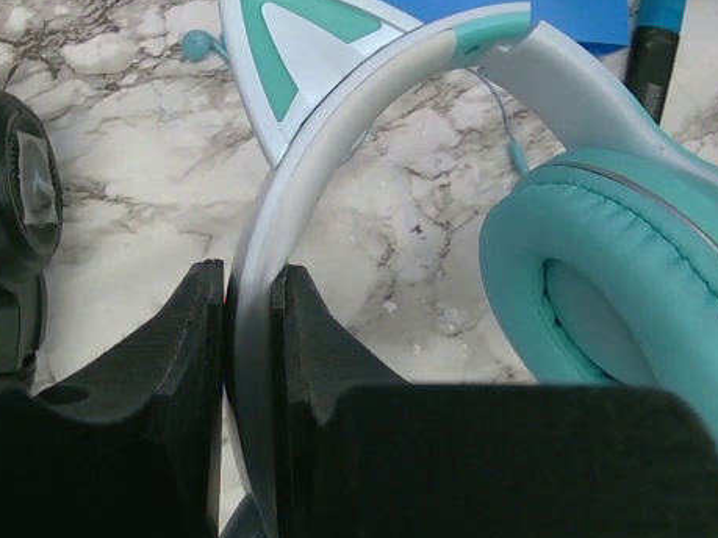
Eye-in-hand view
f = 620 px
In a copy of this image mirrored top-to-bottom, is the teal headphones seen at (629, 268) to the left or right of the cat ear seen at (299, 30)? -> right
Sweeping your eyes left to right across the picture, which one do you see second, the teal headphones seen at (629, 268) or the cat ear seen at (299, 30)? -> the teal headphones
